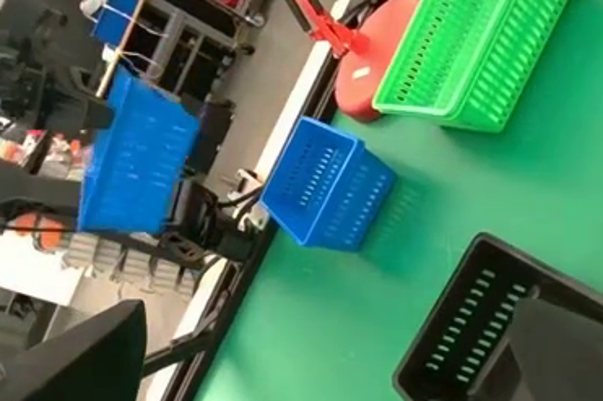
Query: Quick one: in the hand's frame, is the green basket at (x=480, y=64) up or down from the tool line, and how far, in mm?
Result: up 36
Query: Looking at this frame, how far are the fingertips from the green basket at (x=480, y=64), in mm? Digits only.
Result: 328
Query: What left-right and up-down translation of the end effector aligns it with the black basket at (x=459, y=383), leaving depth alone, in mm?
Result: right 105; down 156
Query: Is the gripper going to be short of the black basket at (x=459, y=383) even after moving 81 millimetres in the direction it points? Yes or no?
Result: Yes.
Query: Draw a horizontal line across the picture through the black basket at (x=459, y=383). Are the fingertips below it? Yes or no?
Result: No.
